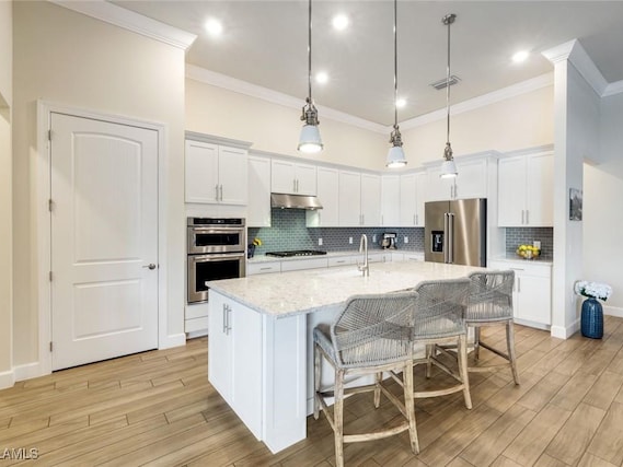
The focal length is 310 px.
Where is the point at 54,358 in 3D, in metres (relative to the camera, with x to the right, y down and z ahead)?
(-2.35, 1.14, 2.86)

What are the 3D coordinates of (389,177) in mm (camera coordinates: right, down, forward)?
(1517, -1087, 6074)

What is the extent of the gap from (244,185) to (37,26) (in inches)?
94.0

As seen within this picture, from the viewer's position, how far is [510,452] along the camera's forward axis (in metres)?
1.85

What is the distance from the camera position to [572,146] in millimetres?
3830

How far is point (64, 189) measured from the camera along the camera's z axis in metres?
2.90

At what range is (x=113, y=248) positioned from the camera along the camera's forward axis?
3136mm

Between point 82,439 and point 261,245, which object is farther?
point 261,245

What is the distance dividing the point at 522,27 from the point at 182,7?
3.51 meters

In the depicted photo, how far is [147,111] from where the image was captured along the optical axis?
3321mm

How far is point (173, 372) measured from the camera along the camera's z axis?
9.51 ft

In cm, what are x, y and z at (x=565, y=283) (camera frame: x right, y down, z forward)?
(310, 62, 379)

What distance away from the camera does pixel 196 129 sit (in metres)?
4.24

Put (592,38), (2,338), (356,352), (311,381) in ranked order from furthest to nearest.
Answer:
(592,38) → (2,338) → (311,381) → (356,352)

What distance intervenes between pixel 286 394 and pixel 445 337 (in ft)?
3.86

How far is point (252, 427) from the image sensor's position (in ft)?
6.30

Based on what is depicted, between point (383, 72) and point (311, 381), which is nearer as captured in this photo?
point (311, 381)

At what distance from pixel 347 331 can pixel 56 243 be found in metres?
2.81

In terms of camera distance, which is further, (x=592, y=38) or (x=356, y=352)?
(x=592, y=38)

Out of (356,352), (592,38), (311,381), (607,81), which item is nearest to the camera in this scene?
(356,352)

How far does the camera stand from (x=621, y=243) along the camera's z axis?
4549mm

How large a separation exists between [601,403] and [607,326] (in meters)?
2.55

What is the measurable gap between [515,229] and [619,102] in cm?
232
